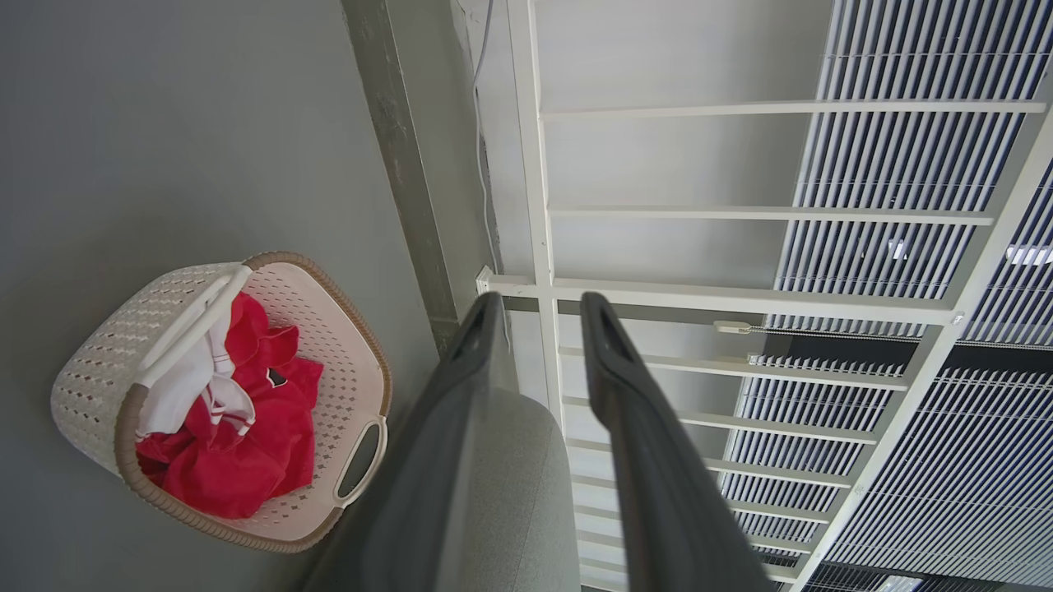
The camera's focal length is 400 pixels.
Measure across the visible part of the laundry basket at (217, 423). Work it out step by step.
Physical span ≈ 22.6 cm
Endpoints: (150, 502), (335, 286)
Span in pixels = √((335 - 150)² + (502 - 286)²) = 284 px
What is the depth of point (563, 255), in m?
1.151
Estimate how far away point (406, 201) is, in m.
0.742
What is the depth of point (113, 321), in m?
0.315
